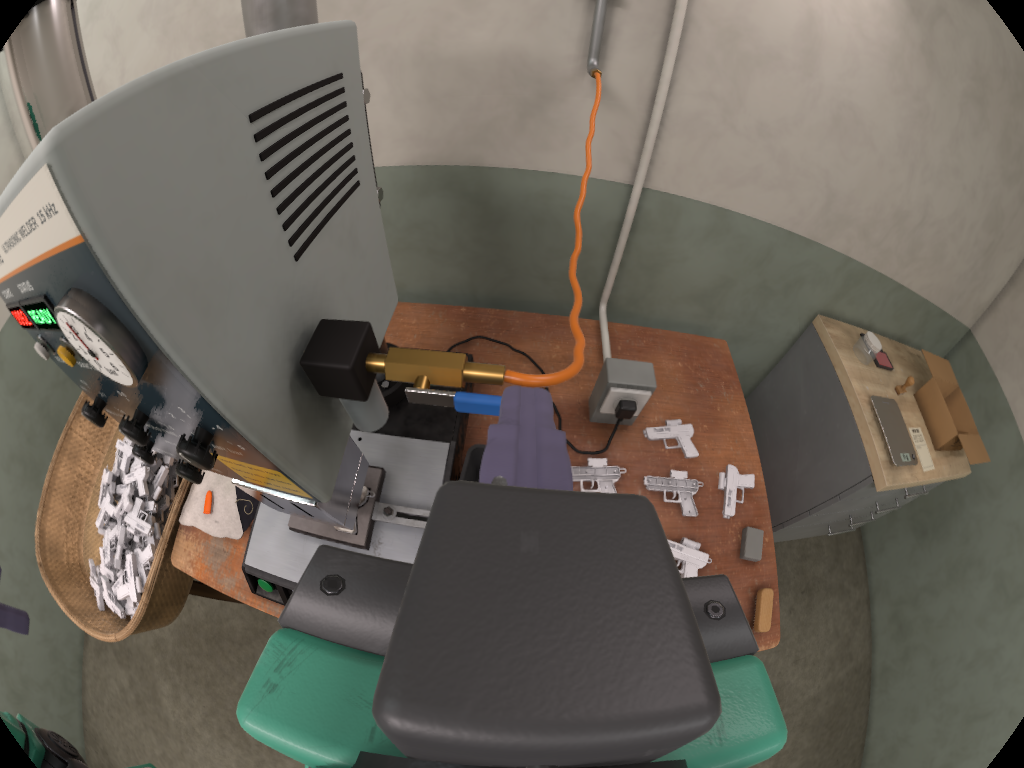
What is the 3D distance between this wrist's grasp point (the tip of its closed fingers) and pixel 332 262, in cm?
19.2

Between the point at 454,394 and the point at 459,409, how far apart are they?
0.036 feet

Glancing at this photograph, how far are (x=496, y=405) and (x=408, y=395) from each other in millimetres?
54

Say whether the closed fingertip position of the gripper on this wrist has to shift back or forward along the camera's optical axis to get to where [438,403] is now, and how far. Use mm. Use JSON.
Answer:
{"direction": "forward", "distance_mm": 52}

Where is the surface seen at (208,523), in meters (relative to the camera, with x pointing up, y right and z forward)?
(-0.306, -0.667, 0.574)

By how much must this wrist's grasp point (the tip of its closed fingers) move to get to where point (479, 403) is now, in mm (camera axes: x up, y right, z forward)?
(-2, -25, 42)

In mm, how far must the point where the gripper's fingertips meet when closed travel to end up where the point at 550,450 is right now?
54

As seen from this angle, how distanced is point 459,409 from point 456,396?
0.035ft

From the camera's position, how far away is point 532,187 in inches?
28.39

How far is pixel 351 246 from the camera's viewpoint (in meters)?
0.273

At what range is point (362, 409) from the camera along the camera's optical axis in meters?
0.256

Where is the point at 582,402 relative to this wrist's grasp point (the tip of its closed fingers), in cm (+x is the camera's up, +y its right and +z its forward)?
(-3.3, 15.2, 64.9)

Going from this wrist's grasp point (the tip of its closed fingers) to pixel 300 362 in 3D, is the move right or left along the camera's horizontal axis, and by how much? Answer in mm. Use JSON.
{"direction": "left", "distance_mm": 139}

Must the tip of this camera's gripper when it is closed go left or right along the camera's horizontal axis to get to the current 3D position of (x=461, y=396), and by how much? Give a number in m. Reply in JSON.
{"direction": "left", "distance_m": 0.035}

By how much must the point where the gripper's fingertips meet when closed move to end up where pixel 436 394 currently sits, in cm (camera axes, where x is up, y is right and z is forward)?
(0.3, -5.0, 4.4)

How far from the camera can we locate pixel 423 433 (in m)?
0.674

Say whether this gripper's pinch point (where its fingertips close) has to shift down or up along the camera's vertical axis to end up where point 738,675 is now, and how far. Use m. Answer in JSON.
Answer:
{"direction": "down", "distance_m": 0.037}

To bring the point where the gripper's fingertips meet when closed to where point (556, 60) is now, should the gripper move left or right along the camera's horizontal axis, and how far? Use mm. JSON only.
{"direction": "right", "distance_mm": 75}

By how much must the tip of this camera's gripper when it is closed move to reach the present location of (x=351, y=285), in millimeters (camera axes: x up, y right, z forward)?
(93, -144, 119)

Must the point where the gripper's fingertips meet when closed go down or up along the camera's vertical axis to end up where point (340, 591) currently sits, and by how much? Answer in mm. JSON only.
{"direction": "down", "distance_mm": 26}
